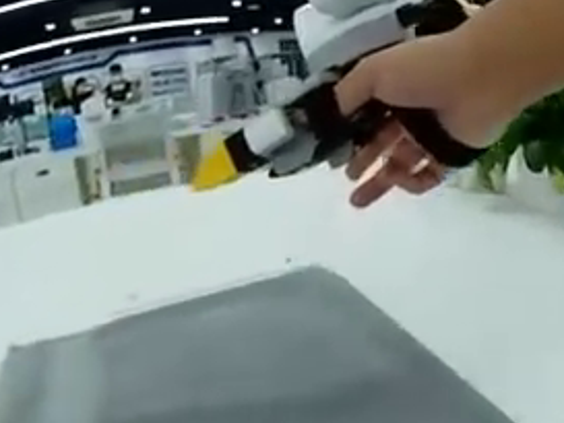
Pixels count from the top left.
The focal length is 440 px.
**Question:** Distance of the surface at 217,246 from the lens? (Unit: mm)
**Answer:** 624 mm

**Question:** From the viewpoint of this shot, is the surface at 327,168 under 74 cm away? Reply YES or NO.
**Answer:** NO

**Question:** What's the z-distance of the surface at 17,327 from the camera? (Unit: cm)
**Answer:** 43.4 cm

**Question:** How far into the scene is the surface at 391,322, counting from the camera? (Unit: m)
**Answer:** 0.390 m

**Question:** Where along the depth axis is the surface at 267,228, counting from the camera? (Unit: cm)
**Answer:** 69.0 cm

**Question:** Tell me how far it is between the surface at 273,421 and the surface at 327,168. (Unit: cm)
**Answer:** 91.4 cm

